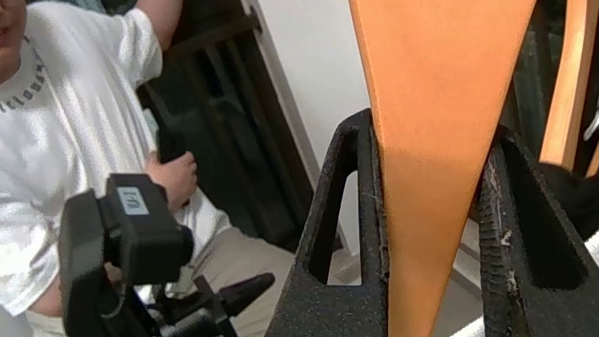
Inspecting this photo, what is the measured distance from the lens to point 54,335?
111.3 cm

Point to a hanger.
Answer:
(447, 57)

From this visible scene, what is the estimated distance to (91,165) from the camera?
108.1 centimetres

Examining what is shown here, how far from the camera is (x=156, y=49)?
1.344 metres

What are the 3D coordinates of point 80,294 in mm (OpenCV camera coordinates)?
(-100, 58, 260)

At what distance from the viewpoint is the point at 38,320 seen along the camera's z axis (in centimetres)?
109.3

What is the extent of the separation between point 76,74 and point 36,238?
1.151 feet

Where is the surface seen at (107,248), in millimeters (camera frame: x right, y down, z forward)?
(-90, 38, 266)

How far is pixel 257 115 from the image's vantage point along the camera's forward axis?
5.264 ft

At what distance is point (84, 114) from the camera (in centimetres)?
109.7

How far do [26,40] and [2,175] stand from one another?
11.44 inches

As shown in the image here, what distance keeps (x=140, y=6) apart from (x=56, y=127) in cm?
44.5

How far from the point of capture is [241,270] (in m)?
1.150

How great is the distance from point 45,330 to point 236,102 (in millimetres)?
761

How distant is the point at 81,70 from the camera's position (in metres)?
1.132

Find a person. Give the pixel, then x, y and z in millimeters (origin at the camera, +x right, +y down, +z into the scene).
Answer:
[20, 121], at (-497, -87, 1015)

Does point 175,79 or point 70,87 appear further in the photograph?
point 175,79

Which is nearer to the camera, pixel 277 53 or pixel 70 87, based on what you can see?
pixel 70 87

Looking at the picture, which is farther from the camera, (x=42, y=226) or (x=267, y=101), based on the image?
(x=267, y=101)
